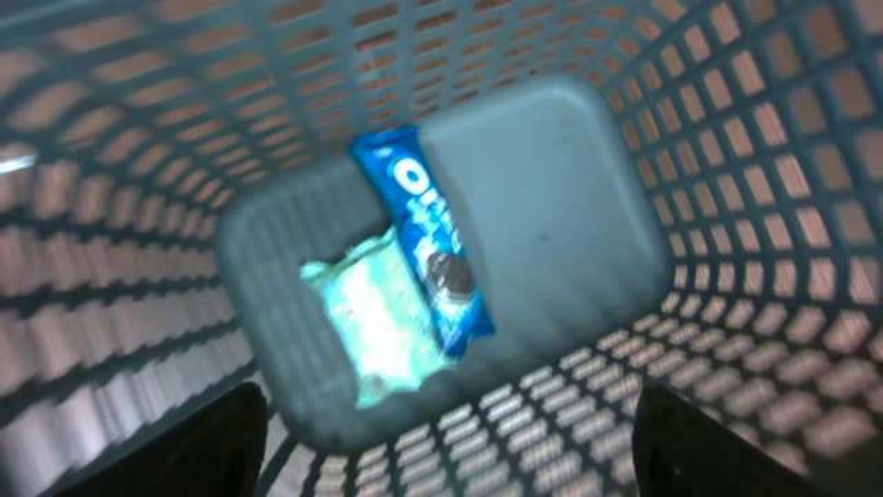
(1) The green packet right of the gripper? Reply YES or NO.
Solution: NO
(2) Exercise: find the lateral displacement from the fingertips to the blue Oreo biscuit pack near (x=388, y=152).
Solution: Maybe 1.8 inches to the left.
(3) On the wrist camera, does the arm need to shift up or down to be pointed dead at the grey plastic basket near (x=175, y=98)?
Solution: Move the hand up.
